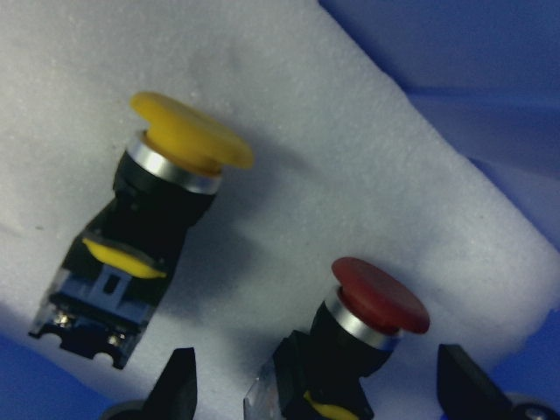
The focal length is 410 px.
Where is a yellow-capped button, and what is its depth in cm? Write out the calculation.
Position in the image: (181, 133)
Endpoints: (139, 114), (247, 168)
Span in the image = √((247 - 139)² + (168 - 114)²) = 121 px
True span ≈ 3.4 cm
Depth = focal length × true span / span in the image = 410 × 3.4 / 121 = 11.5 cm
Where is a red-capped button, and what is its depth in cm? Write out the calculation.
Position in the image: (372, 295)
Endpoints: (332, 265), (423, 333)
Span in the image = √((423 - 332)² + (333 - 265)²) = 114 px
True span ≈ 3.8 cm
Depth = focal length × true span / span in the image = 410 × 3.8 / 114 = 13.7 cm
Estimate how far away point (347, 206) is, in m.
0.151
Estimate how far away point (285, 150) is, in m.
0.142
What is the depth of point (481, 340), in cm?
17.7
